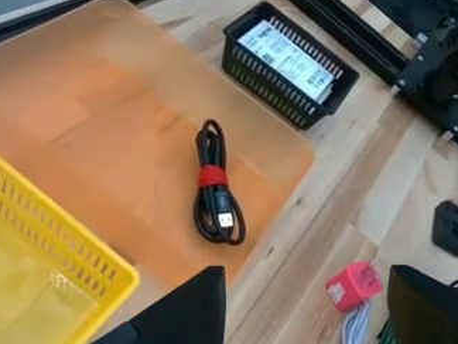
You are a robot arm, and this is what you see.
- Under 0.8 meters from my fingertips to the orange bin at (x=92, y=95)? (yes/no)
- Yes
